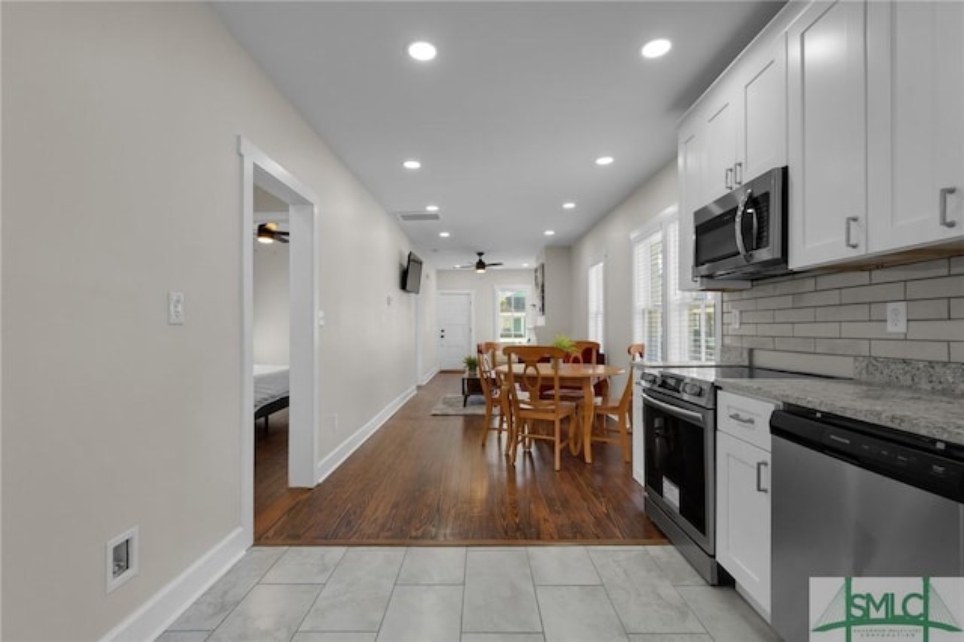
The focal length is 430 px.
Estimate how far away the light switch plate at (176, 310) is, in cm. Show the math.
Edges: (175, 291), (175, 325)
True span ~ 13.6 cm
Span in pixels = 325 - 291 = 34 px
Distance from the camera = focal length * true span / span in pixels = 430 * 13.6 / 34 = 172.0 cm
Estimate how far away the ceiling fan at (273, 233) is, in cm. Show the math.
Edges: (256, 234), (289, 234)
True span ~ 35.1 cm
Span in pixels = 289 - 256 = 33 px
Distance from the camera = focal length * true span / span in pixels = 430 * 35.1 / 33 = 457.4 cm
